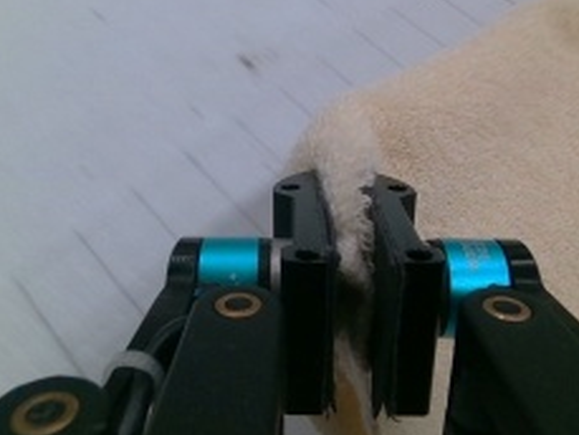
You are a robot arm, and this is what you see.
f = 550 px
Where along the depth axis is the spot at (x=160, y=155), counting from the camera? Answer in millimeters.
167

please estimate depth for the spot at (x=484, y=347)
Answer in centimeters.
6.5

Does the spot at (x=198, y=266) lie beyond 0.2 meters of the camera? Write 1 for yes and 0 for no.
0

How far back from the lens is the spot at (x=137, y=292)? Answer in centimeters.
14.8

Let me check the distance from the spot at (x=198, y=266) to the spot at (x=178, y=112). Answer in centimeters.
10.0

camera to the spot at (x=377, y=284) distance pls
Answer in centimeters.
9.1

